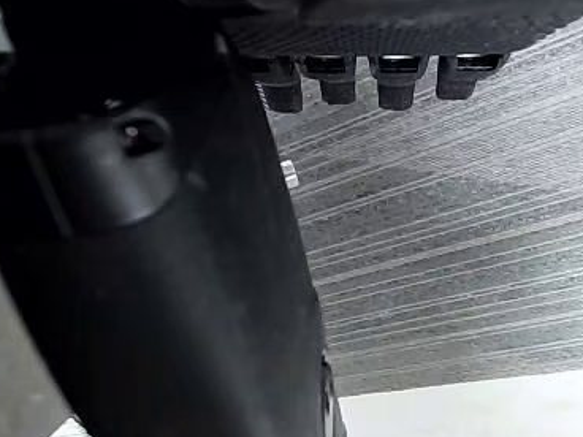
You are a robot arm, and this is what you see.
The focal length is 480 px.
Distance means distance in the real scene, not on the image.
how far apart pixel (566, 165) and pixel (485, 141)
About 11.3 cm apart.
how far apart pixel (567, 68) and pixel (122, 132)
About 63.9 cm apart.
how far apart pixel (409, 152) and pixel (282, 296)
About 64.2 cm apart.
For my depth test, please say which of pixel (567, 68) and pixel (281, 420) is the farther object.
Pixel (567, 68), it's more distant.
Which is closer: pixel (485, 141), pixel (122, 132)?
Pixel (122, 132), it seems.
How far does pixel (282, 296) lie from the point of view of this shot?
Maybe 7.0 cm.
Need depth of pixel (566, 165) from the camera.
59.0 cm or so.
